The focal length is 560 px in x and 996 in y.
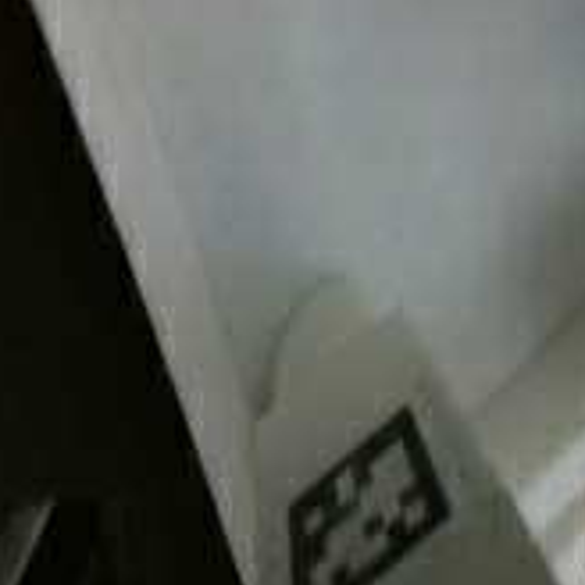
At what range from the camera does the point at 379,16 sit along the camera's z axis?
0.128m

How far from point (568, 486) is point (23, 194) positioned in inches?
4.86

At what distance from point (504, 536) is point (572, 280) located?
90 millimetres

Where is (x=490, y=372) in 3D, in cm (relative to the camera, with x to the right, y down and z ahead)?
(5.0, 1.1, 14.0)

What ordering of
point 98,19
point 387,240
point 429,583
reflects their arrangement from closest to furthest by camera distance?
point 429,583, point 98,19, point 387,240

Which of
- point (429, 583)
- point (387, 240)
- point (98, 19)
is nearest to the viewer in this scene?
point (429, 583)

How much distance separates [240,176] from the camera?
13.1 cm

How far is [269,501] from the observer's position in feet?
0.295

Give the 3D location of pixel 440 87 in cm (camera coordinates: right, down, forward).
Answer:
(3.5, -2.7, 13.0)

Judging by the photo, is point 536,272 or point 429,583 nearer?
point 429,583

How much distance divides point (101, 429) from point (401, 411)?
79 millimetres

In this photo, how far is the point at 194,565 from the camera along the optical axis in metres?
0.142

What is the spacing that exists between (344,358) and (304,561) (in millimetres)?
36

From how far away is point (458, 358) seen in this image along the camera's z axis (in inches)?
5.49

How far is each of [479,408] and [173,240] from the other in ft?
0.260

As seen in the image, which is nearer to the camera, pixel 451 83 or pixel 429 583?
pixel 429 583

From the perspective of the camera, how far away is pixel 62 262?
131mm

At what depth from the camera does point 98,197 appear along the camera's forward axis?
13.0 centimetres

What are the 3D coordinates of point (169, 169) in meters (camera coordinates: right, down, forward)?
(-0.028, -0.016, 0.130)

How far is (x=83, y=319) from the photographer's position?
0.133 metres

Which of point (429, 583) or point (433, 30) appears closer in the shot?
point (429, 583)

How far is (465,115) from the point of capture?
0.432 ft

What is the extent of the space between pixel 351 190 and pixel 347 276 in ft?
0.039
